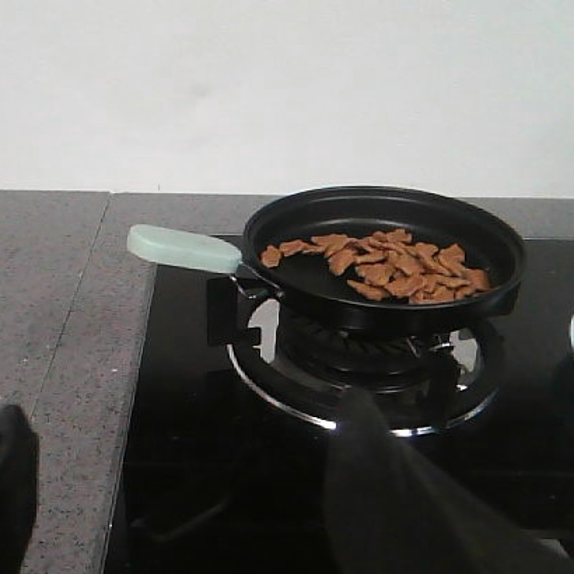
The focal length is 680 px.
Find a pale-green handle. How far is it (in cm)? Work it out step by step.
Position in the image: (154, 244)
Edges: (127, 239), (241, 260)
Span in pixels = √((241 - 127)² + (260 - 239)²) = 116 px
Physical span ≈ 6.3 cm
Distance = focal length × physical span / span in pixels = 680 × 6.3 / 116 = 36.9 cm
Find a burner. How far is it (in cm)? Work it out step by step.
Position in the image: (430, 384)
Edges: (230, 355), (496, 385)
Span in pixels = √((496 - 230)² + (385 - 355)²) = 268 px
Physical span ≈ 16.2 cm
Distance = focal length × physical span / span in pixels = 680 × 16.2 / 268 = 41.1 cm
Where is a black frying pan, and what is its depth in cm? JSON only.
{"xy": [356, 210], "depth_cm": 48.3}
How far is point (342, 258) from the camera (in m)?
0.424
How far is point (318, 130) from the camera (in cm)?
66.2
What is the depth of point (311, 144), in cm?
67.0
